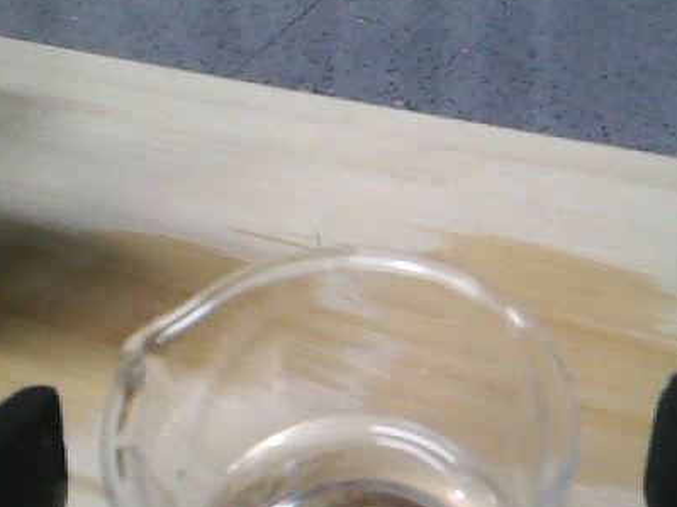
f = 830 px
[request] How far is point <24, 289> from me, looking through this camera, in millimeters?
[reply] The depth is 198 millimeters.
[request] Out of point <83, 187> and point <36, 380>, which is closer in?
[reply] Pretty sure it's point <36, 380>.
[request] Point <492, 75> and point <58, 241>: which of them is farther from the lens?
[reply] Point <492, 75> is the farther one.
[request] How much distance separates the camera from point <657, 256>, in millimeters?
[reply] I'd say 194 millimeters.
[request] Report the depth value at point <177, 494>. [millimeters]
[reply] Around 129 millimeters.
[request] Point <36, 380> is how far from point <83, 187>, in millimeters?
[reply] ~71 millimeters
